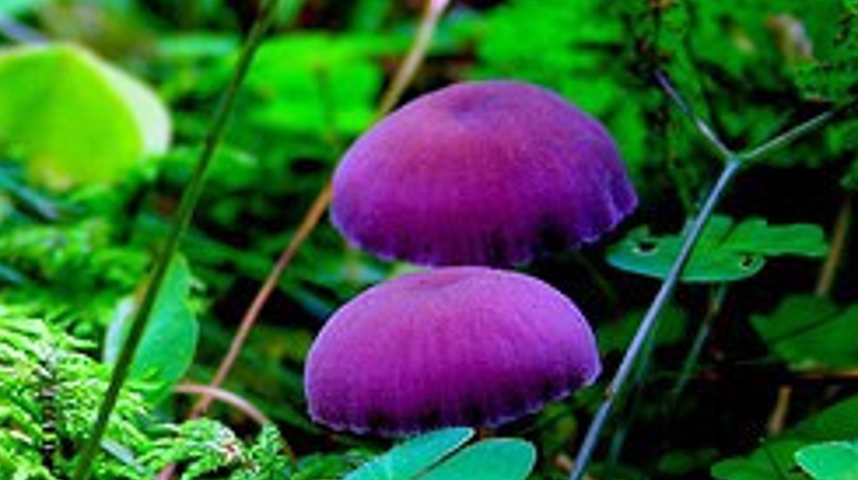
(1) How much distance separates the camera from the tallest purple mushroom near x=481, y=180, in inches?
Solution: Approx. 14.2 inches
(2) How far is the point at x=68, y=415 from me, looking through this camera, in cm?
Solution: Approx. 35.2 centimetres
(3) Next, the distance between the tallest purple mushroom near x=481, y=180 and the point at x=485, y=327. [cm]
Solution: Approx. 4.0 centimetres
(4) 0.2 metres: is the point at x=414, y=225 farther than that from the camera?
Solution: Yes
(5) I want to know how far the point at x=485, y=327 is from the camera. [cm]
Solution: Approx. 32.8 centimetres
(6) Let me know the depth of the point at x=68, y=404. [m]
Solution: Approx. 0.353 metres
